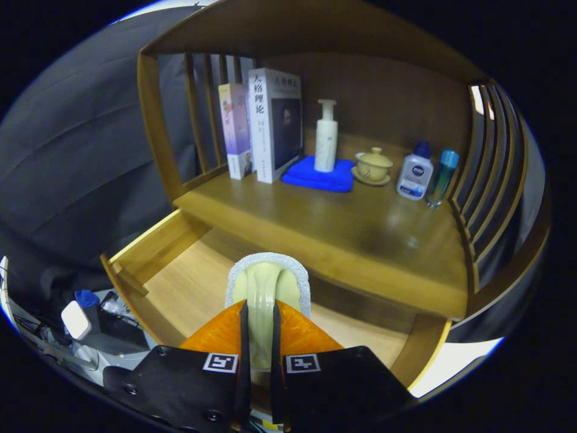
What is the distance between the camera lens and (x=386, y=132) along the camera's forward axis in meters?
0.378

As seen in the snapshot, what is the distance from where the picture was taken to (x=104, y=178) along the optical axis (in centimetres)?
56.2

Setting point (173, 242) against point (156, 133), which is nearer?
point (156, 133)

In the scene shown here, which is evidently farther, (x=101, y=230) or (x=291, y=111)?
(x=101, y=230)

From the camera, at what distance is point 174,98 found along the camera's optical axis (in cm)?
64.5

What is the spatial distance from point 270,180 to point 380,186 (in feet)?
0.789

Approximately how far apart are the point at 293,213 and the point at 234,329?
24.2 centimetres

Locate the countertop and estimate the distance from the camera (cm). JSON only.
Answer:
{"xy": [345, 228], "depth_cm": 28.6}

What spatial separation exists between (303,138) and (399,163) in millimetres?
258

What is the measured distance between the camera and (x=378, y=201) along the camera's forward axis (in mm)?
349

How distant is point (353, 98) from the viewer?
0.365 meters

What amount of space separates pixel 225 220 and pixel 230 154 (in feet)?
0.579

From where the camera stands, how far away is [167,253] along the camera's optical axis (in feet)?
1.132

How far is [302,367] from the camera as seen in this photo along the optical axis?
0.054 m

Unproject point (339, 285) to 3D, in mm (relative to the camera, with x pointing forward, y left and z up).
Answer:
(216, -63, -93)

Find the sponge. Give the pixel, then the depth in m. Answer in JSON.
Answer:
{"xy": [268, 287], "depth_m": 0.143}

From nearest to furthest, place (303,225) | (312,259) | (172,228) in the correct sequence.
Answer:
(312,259) < (303,225) < (172,228)

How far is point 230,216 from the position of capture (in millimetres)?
309

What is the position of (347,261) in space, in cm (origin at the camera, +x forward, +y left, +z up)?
(23.5, -7.5, -6.4)

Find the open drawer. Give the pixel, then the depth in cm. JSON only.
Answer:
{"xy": [177, 283], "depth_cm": 31.7}
